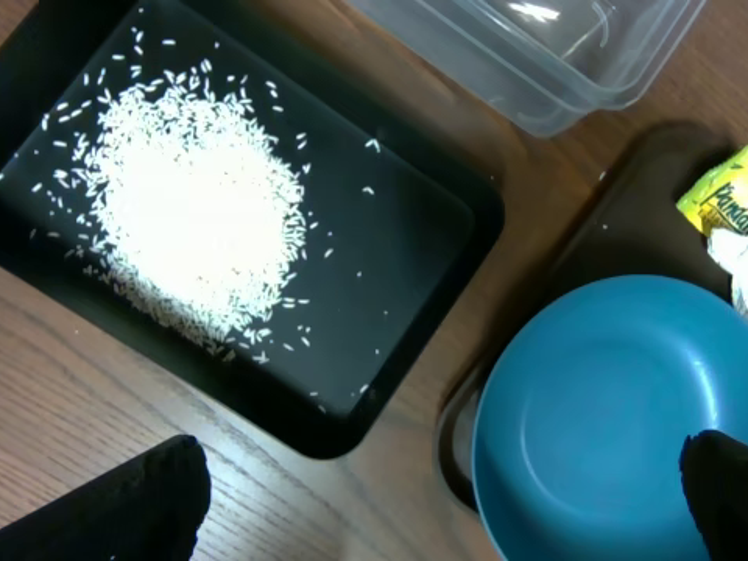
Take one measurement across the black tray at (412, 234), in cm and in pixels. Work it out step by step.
Actual size ≈ 20.6 cm
Edges: (120, 338), (301, 47)
Size in the image = √((301 − 120)² + (338 − 47)²) = 343 px
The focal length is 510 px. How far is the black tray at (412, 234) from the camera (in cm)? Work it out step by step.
Distance from the camera = focal length × actual size ÷ size in the image = 510 × 20.6 ÷ 343 = 30.6 cm
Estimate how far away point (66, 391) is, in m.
0.296
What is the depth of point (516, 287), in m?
0.336
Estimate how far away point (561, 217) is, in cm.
34.3
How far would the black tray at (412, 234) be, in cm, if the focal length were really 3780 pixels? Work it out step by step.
Distance from the camera = focal length × actual size ÷ size in the image = 3780 × 20.6 ÷ 343 = 227.0 cm
